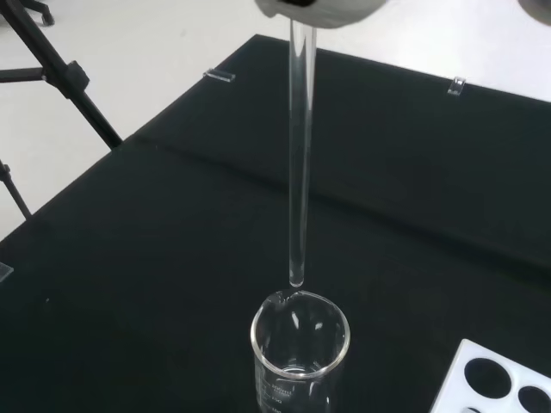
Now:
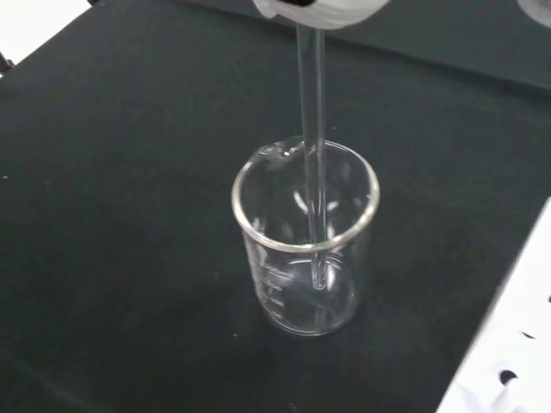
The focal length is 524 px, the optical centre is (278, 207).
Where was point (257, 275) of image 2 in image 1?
[262, 390]
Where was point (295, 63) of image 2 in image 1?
[282, 211]
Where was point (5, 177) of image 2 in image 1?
[48, 300]
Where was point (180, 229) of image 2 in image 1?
[194, 347]
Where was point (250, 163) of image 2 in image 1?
[262, 307]
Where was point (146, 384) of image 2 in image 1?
out of view
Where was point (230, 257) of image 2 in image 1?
[234, 372]
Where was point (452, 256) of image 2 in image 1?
[401, 376]
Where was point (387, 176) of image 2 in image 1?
[353, 309]
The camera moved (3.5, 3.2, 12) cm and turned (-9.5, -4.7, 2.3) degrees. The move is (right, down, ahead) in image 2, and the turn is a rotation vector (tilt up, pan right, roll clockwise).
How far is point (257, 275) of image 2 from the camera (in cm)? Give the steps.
In image 1: (262, 390)
Lens distortion: small
Corrected for the turn = (262, 390) rotated by (9.5, 4.7, -2.3) degrees = (310, 297)
Parallax in x = 310 − 257 = 53 px
Pixels from centre = 310 − 278 = 32 px
Depth = (focal length × move right − pixels from centre × move ahead) ÷ parallax = (524 × 3.5 − 32 × 12) ÷ 53 = (1834 − 384) ÷ 53 = 1450 ÷ 53 = 27.4 cm
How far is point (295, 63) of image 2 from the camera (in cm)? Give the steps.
In image 1: (282, 211)
Lens distortion: small
Corrected for the turn = (282, 211) rotated by (9.5, 4.7, -2.3) degrees = (324, 122)
Parallax in y = 122 − 63 = 59 px
Pixels from centre = 122 − 207 = -85 px
Depth = (focal length × move down − pixels from centre × move ahead) ÷ parallax = (524 × 3.2 − (-85) × 12) ÷ 59 = (1676.8 − (-1020)) ÷ 59 = 2696.8 ÷ 59 = 45.7 cm
